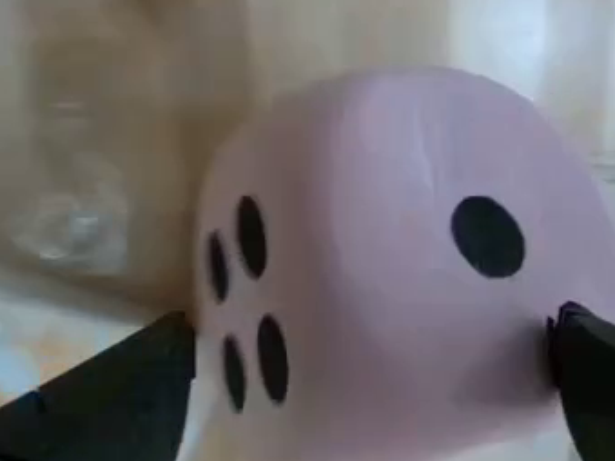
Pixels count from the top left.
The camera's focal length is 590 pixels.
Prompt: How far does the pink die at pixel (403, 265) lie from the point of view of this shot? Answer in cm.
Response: 9.5 centimeters

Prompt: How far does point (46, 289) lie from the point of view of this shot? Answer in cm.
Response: 16.0 centimeters

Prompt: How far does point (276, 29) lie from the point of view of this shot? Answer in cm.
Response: 17.2 centimeters

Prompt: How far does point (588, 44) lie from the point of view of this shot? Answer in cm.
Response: 23.2 centimeters

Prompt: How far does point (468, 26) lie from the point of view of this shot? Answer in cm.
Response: 20.4 centimeters

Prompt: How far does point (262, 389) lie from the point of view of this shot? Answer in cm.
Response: 11.3 centimeters

